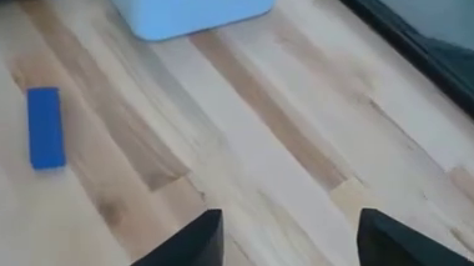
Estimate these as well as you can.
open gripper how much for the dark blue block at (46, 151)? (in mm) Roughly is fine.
The dark blue block at (46, 151): about 25 mm.
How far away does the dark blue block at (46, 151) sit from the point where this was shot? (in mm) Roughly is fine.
The dark blue block at (46, 151) sits about 321 mm away.
